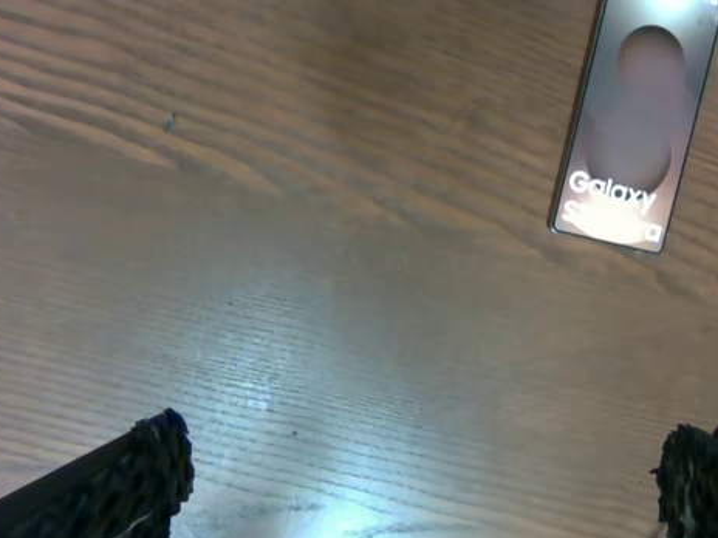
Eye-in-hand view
[request] With 7.2 inches more along my pointing direction, would I still be short of the phone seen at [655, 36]? Yes or no?
[reply] Yes
[request] Robot, how far up or down in your own frame do you need to shift to line up with the phone?
[reply] 2.8 inches up
[request] Relative to the gripper, is the phone on the left? Yes or no?
[reply] No
